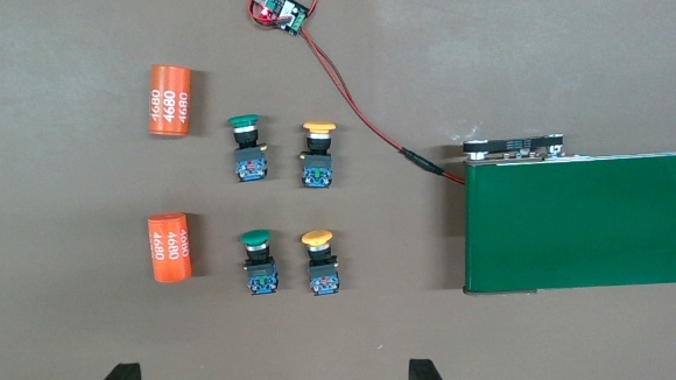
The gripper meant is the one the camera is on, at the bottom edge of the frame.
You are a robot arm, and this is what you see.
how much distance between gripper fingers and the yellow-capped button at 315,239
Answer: 397 mm
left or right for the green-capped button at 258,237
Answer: Left
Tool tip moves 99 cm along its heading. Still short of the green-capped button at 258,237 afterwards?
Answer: Nope
